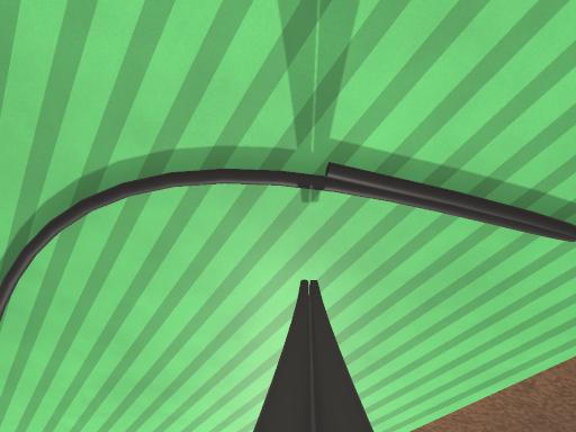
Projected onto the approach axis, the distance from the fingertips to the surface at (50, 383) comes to 1.8 centimetres.
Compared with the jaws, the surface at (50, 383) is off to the left.
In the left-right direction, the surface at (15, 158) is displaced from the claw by 12.1 centimetres to the left.
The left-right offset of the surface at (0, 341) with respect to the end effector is 19.3 centimetres to the left.
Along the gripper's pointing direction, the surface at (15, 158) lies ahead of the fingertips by 2.0 centimetres.
